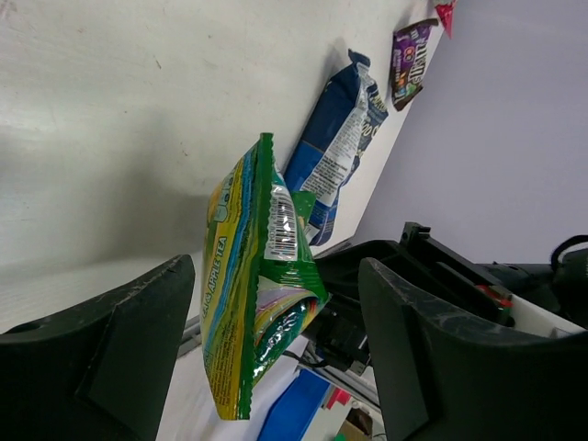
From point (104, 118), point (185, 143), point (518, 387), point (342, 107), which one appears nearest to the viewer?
point (518, 387)

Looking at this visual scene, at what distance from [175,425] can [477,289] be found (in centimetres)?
37.1

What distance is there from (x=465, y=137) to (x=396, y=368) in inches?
27.37

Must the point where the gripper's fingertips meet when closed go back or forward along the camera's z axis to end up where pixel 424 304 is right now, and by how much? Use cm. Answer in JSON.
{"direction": "back", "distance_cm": 5.8}

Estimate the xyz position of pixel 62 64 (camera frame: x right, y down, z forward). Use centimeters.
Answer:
(-8.9, -6.3, 14.1)

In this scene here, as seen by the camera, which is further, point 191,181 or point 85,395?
point 191,181

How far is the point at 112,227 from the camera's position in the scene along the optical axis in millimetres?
201

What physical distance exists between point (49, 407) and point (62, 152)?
126 mm

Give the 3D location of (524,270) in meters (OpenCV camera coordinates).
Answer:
(0.162, 0.032, 0.244)

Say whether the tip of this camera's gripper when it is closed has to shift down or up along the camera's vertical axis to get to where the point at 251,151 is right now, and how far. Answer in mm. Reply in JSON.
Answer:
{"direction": "up", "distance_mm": 53}

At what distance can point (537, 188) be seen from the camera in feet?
2.117

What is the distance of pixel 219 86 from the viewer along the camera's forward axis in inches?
8.72

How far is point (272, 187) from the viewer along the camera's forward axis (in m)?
0.173

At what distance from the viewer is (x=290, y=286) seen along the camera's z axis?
176mm

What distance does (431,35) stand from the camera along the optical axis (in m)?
0.562

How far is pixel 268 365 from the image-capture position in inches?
7.02

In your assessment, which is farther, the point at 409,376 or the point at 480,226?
the point at 480,226

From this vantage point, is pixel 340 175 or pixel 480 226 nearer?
pixel 340 175

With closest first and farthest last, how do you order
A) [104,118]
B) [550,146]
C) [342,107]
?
[104,118] → [342,107] → [550,146]

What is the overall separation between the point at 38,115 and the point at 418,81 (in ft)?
1.584

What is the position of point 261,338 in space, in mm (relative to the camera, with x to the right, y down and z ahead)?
(-12, 54, 171)

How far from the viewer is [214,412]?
0.512 metres

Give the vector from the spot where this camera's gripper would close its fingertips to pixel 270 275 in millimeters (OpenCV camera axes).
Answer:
(-2, 8, 23)

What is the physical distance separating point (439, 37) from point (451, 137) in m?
0.181

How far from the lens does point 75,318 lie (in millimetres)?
83

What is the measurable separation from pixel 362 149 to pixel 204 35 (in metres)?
0.260

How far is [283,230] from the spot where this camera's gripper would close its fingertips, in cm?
3.0
